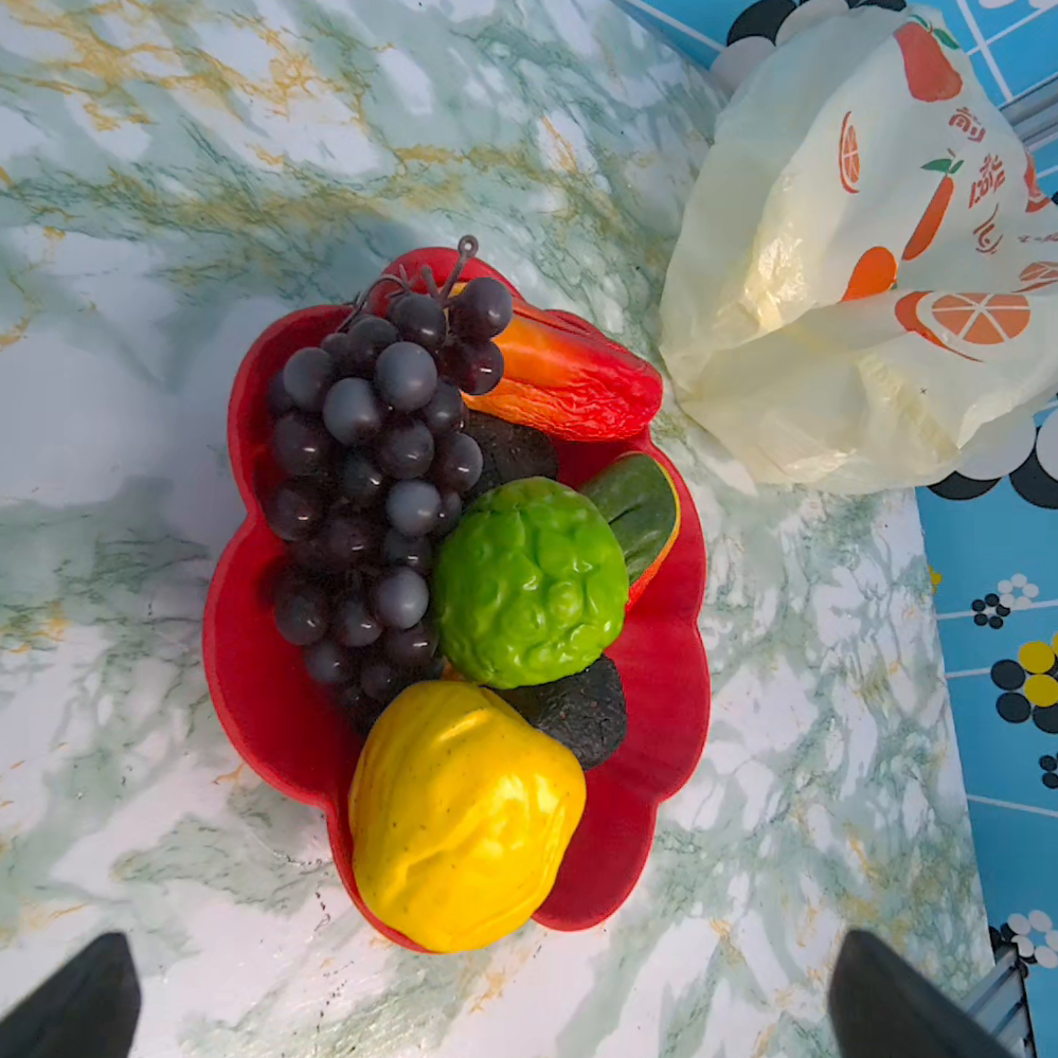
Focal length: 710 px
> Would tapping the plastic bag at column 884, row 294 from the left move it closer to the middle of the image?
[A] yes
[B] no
[B] no
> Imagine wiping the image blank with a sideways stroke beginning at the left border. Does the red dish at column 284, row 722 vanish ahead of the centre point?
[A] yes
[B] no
[A] yes
